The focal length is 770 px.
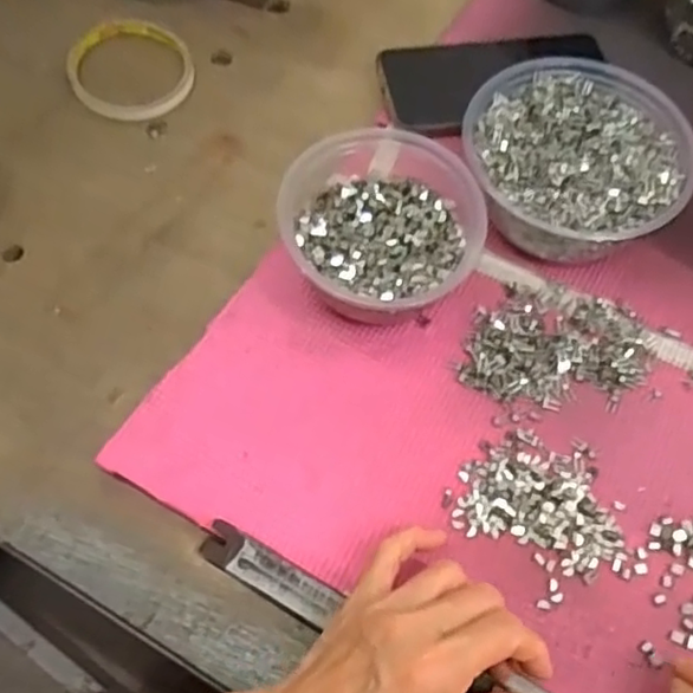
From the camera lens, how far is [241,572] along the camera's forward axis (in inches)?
15.39

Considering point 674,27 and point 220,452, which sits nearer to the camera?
point 220,452

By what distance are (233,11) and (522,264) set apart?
296mm

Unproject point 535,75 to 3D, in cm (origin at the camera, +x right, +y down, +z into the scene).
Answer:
(11.7, -16.6, 48.7)

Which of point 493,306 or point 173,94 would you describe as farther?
point 173,94

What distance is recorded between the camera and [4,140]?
530mm

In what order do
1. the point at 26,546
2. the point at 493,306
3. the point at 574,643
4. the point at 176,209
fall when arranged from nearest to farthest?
the point at 574,643
the point at 26,546
the point at 493,306
the point at 176,209

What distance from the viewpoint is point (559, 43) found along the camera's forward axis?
0.58 meters

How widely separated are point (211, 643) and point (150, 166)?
311 millimetres

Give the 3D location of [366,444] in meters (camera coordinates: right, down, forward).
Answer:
(0.011, 0.054, 0.425)

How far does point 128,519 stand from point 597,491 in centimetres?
25.2

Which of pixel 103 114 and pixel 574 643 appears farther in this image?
pixel 103 114

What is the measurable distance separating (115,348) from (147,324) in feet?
0.08

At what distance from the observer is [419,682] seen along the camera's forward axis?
11.83 inches

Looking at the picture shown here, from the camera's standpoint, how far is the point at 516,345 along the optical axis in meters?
0.45

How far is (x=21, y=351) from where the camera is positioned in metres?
0.46

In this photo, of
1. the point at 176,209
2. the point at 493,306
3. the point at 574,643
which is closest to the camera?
the point at 574,643

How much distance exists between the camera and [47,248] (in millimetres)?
498

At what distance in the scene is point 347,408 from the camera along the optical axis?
43.7cm

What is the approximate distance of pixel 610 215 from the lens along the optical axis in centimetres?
43.6

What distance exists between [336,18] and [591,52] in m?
0.19

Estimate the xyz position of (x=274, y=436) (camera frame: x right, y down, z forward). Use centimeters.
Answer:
(-3.9, 5.0, 42.7)

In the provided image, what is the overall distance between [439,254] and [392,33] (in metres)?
0.24
